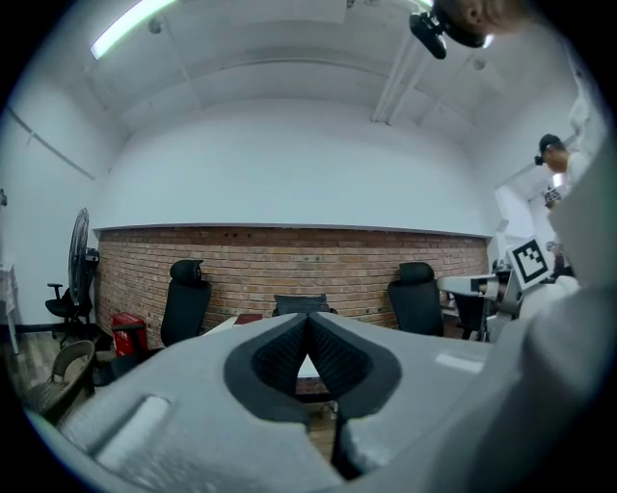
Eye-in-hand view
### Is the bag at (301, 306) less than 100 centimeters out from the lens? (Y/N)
Y

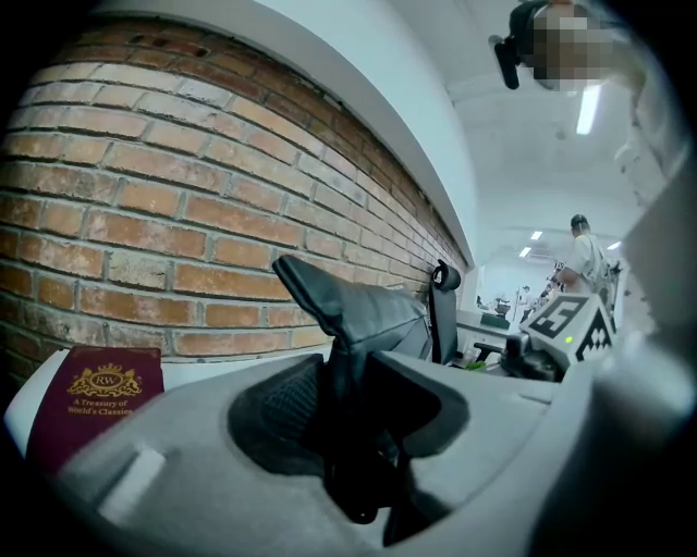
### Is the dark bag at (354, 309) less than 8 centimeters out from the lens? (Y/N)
N

